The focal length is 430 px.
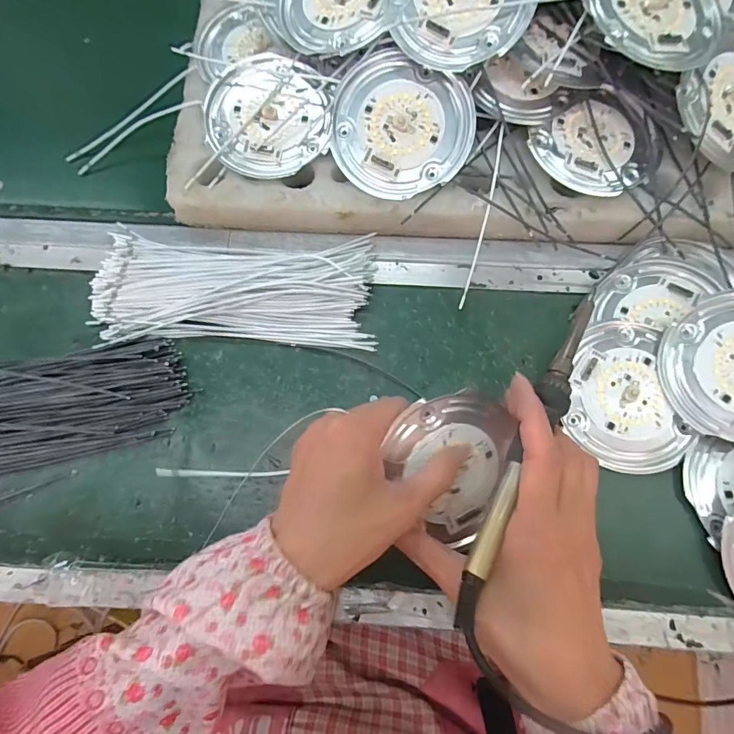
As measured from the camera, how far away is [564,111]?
330 mm

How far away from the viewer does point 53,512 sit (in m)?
0.288

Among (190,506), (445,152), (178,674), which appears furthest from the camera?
(445,152)

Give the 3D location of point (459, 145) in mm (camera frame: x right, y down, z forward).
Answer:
(69, -165, 319)

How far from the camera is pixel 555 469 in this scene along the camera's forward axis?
216 millimetres

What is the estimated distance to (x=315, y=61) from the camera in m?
0.336

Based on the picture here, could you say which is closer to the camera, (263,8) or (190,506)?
(190,506)

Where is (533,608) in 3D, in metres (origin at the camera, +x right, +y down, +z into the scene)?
(0.079, 0.115, 0.203)

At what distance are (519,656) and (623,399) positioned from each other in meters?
0.184

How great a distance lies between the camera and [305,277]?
32.0 centimetres

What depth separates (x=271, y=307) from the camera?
1.049ft

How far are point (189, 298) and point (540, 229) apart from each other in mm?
265

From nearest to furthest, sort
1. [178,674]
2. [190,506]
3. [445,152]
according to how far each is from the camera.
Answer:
[178,674] → [190,506] → [445,152]

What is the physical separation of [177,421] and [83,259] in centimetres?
15.7

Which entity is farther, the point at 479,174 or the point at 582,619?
the point at 479,174

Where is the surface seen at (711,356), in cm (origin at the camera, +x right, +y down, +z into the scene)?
(23.8, -0.8, 29.6)

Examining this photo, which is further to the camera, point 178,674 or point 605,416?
point 605,416

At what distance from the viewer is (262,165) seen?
1.080 ft

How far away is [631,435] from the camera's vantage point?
0.972 ft

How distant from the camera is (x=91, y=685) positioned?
0.667 ft

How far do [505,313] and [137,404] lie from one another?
277 millimetres

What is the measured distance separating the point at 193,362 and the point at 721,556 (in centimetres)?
37.9

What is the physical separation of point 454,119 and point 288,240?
154 millimetres
